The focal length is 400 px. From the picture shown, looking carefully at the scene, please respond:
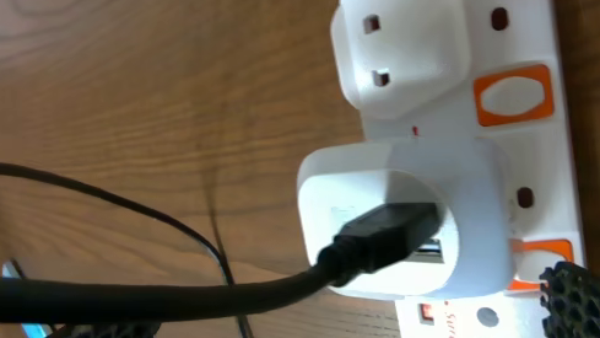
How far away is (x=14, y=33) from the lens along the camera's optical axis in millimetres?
380

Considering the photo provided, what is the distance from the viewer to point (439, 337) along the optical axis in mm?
144

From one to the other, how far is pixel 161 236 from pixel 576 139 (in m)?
0.27

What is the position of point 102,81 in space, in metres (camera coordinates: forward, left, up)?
(0.304, 0.145, 0.064)

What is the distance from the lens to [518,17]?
109 millimetres

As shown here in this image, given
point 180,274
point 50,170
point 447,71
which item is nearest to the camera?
point 447,71

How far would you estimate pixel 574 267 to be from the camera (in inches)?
3.34

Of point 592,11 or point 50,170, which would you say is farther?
point 50,170

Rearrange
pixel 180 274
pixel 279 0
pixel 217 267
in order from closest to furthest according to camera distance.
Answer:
pixel 279 0
pixel 217 267
pixel 180 274

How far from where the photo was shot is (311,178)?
0.12m

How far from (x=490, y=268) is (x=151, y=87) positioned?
0.24 meters

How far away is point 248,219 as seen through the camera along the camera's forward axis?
9.30 inches

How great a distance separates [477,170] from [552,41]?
0.05 m

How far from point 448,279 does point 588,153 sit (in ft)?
0.23

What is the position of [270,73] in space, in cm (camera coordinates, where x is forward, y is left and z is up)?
(20.3, 1.4, 4.8)

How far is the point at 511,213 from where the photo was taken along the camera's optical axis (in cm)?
9.9

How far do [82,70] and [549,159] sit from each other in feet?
1.06

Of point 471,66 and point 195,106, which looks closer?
point 471,66

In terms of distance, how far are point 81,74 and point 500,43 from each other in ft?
1.02

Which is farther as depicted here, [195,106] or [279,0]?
[195,106]

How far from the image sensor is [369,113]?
14.0 centimetres

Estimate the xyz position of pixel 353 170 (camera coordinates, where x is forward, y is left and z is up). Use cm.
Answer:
(11.4, -1.6, 0.0)

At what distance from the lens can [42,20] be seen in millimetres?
341
